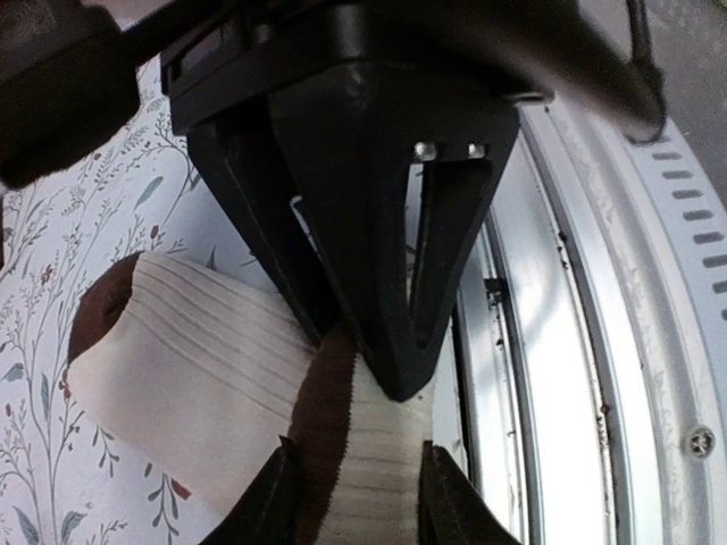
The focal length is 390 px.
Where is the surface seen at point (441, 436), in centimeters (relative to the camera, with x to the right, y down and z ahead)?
(2.5, 5.2, 10.9)

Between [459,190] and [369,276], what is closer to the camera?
[369,276]

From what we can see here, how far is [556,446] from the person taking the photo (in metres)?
0.099

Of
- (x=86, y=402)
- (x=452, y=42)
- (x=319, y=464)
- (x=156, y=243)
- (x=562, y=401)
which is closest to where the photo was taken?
(x=452, y=42)

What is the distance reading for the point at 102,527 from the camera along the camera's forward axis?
0.371 feet

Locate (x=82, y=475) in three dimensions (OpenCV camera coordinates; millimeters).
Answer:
(-125, 93, 126)

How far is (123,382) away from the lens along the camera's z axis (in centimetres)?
13.7

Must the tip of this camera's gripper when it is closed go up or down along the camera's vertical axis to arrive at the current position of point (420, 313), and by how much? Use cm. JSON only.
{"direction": "up", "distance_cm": 4.0}

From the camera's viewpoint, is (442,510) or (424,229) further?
(424,229)

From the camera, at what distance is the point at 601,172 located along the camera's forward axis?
0.137 m

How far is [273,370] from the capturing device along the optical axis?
0.129 meters

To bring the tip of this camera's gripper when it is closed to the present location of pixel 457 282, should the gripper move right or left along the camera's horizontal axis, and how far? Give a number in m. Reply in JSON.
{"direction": "right", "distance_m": 0.024}

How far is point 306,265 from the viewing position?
0.092 m

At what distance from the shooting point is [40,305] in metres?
0.183

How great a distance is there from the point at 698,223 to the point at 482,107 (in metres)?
0.118

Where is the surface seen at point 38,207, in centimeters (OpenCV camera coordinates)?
(-26.4, -4.9, 23.9)

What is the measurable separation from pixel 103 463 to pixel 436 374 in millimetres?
144

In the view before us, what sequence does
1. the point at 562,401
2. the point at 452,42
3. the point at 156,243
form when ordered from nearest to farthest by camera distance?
the point at 452,42
the point at 562,401
the point at 156,243

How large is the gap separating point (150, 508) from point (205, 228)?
0.125 meters

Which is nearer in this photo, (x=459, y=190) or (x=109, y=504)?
(x=459, y=190)

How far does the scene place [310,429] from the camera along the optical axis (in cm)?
8.8

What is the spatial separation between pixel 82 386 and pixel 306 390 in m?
0.127

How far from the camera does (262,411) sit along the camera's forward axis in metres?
0.124

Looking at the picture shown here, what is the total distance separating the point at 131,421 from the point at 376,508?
0.362 feet

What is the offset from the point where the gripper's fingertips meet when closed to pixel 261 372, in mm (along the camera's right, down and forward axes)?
(-35, -15, 36)

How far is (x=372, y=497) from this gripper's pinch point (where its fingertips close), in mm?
15

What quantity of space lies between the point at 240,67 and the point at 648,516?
0.522 feet
